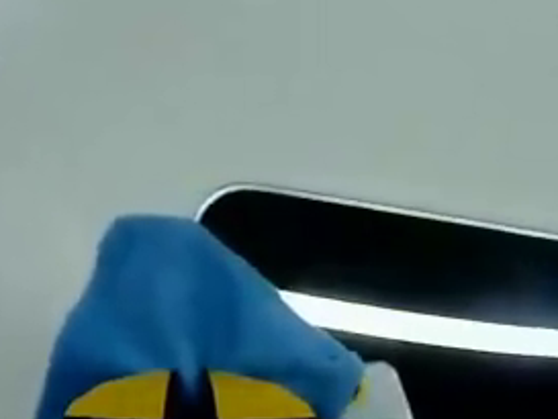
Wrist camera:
Going straight from the surface at (x=211, y=111) to the surface at (x=342, y=90) covers 5.7 centimetres.
The z-distance from the camera to the surface at (x=450, y=221) is 14.2 centimetres.
Measured from the camera, the surface at (x=465, y=248) is 13.7 centimetres away.
The 3D distance between the surface at (x=469, y=152) and the surface at (x=450, y=221) comes to 3.3 centimetres.
